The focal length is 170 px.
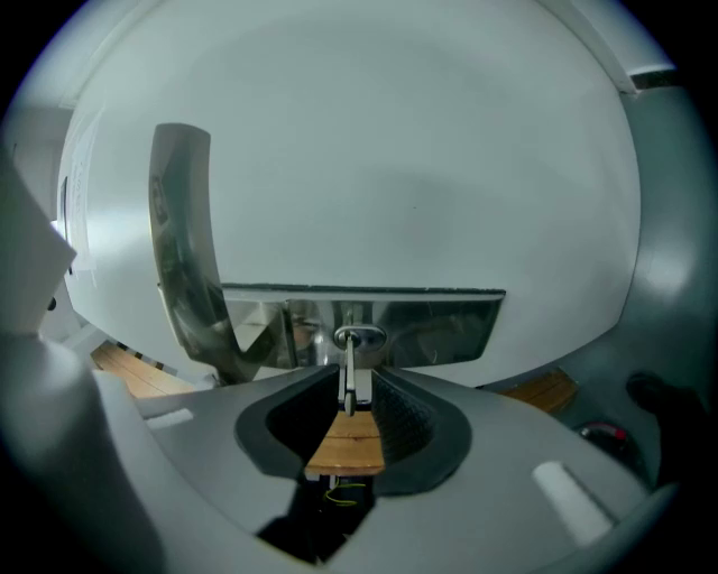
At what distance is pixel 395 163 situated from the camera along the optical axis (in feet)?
0.314

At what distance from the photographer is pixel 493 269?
121 mm

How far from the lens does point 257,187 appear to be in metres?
0.095

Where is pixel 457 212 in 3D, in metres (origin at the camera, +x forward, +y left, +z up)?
(0.107, -0.070, 0.052)

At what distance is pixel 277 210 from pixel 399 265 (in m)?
0.091

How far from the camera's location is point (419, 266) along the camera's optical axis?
0.384 feet

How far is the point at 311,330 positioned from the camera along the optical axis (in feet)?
0.423

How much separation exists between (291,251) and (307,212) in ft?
0.093

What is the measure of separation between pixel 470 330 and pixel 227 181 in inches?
9.02

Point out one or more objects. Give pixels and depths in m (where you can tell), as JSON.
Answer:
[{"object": "round keyhole", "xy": [359, 338], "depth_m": 0.133}, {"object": "key", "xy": [349, 376]}, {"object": "wooden tag", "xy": [349, 443]}, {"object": "curved metal door handle", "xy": [182, 248]}, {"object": "shiny lock plate", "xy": [449, 326], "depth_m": 0.129}]

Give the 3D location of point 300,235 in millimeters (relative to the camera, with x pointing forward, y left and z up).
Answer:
(107, 39, 32)

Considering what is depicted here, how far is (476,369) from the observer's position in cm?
15.5

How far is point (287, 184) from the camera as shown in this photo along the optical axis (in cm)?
9.6

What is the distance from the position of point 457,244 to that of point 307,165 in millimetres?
117

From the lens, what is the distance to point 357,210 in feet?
0.341

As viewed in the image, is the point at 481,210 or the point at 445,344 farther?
the point at 445,344

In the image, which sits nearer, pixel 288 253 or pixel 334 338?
pixel 288 253
